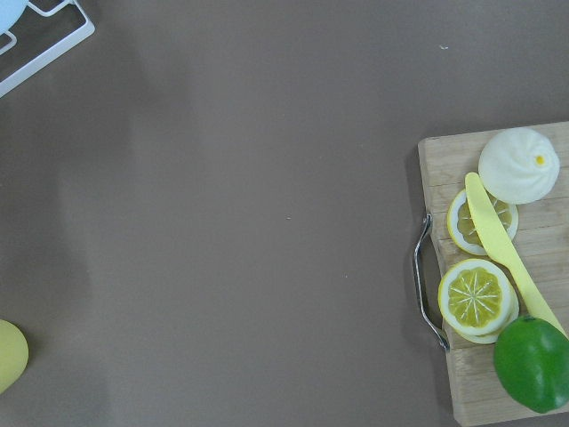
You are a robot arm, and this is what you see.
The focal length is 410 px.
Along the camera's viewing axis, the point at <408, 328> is 350 mm out.
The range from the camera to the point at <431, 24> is 360 mm.
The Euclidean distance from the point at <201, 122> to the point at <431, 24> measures 217 mm.
